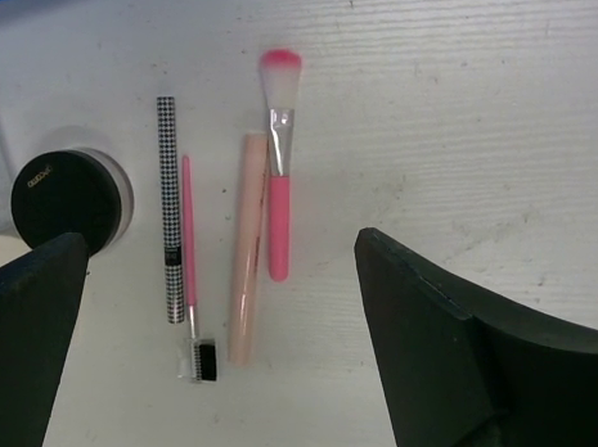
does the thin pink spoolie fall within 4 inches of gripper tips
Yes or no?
no

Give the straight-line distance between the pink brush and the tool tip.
around 4.9 inches

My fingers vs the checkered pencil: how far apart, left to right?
1.3 inches to the left

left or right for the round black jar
left

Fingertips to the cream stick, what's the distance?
around 5.2 inches

